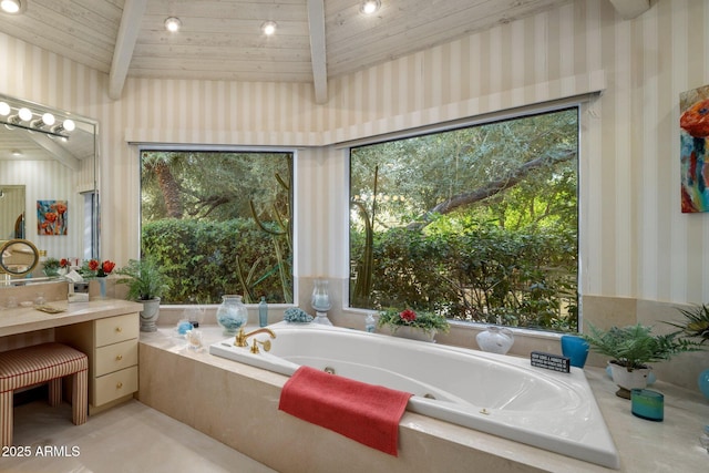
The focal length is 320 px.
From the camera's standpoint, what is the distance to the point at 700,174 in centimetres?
173

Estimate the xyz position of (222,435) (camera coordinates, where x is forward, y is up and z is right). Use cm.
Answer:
(200, -124, -82)

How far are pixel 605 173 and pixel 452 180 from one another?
101 cm

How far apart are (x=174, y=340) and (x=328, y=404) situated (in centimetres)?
159

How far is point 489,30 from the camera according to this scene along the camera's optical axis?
2.40 metres

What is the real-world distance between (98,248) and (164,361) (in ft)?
4.36

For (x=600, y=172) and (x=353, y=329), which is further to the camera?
(x=353, y=329)

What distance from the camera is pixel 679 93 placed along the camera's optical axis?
182 cm

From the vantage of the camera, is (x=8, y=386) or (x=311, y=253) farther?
(x=311, y=253)

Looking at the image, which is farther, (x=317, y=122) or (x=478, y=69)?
(x=317, y=122)

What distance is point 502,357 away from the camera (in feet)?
6.70

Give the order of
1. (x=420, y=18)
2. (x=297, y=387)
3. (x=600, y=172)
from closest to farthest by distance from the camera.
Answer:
(x=297, y=387)
(x=600, y=172)
(x=420, y=18)

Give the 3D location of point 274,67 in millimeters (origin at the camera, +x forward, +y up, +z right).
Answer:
(3014, 1594, -755)

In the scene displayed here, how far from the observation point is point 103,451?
1.90m

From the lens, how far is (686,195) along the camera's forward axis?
70.3 inches

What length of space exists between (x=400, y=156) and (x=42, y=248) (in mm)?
3029

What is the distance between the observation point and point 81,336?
7.68 feet

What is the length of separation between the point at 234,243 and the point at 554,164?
9.50 feet

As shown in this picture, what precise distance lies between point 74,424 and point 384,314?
7.42 feet

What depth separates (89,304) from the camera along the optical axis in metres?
2.48

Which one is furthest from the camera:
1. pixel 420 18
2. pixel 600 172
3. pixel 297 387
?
pixel 420 18

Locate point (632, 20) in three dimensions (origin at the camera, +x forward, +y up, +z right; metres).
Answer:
(1.97, 1.33, 1.71)

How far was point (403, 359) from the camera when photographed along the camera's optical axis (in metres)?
2.32
